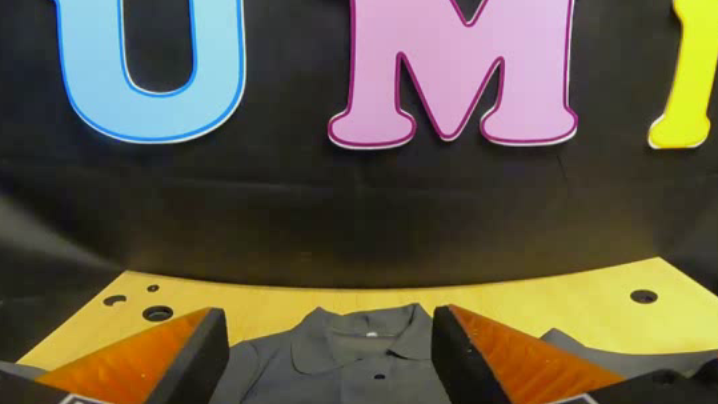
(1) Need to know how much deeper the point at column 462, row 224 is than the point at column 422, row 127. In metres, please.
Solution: 0.088
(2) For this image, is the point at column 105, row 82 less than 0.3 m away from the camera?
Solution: no
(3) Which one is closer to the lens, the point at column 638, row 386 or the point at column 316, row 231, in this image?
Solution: point at column 638, row 386
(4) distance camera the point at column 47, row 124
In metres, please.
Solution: 0.535
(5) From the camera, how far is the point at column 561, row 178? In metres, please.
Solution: 0.622
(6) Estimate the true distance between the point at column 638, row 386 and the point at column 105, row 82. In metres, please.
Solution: 0.646
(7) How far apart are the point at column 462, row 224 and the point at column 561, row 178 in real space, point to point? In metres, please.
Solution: 0.178
